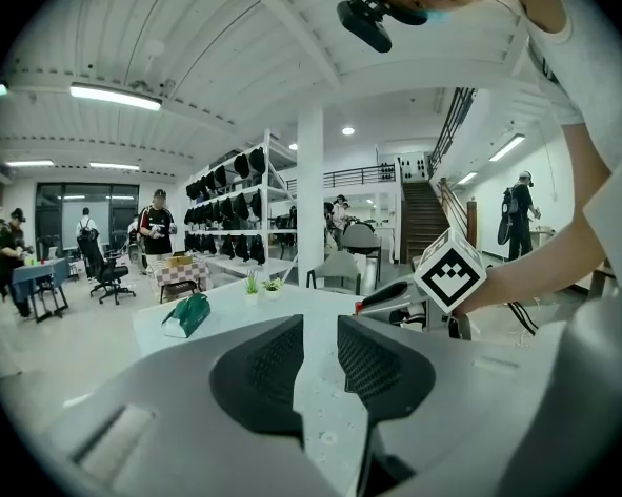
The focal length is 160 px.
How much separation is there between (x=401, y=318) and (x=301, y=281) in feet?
5.28

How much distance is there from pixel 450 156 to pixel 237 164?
459.1 centimetres

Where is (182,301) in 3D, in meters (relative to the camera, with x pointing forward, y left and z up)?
(0.386, 0.374, -0.156)

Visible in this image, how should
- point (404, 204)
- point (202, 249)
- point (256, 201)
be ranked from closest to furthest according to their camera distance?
1. point (256, 201)
2. point (202, 249)
3. point (404, 204)

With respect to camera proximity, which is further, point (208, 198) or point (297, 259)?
point (208, 198)

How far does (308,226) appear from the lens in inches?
65.71

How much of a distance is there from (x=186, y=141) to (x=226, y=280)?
109.55 inches

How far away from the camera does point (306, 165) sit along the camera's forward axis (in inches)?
62.71

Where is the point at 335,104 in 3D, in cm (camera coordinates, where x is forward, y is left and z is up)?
(146.3, -26.8, 172.2)

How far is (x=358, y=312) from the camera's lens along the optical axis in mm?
253

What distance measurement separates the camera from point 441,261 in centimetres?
14.6

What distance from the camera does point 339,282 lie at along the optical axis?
79.45 inches

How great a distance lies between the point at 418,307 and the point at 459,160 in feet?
15.53

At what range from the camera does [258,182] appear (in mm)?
1538

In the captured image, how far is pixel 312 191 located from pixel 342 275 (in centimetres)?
93.8

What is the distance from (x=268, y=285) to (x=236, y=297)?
0.523 ft

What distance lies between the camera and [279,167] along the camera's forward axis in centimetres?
187.4

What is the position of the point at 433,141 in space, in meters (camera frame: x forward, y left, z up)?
(4.122, -4.428, 3.902)

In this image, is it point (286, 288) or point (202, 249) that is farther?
point (202, 249)

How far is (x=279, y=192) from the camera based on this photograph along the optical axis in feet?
5.16

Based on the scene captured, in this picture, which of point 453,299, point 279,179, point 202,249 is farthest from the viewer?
point 202,249

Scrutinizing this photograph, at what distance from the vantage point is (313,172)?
5.270 feet

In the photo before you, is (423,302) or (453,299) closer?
(453,299)
